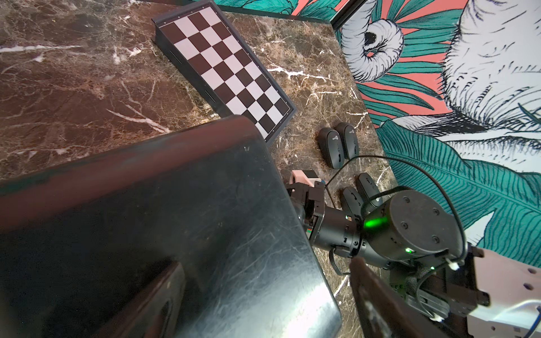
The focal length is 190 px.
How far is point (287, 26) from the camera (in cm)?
49.3
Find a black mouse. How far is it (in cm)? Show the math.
Location: (329, 141)
Endpoints: (325, 127), (338, 168)
Span in pixels = √((338 - 325)² + (168 - 127)²) = 43 px
Real span ≈ 9.3 cm
Distance = focal length · real span / span in pixels = 190 · 9.3 / 43 = 41.1 cm
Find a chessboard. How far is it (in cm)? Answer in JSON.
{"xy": [200, 32], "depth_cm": 31.2}
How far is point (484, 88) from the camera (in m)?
0.455
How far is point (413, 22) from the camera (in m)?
0.518
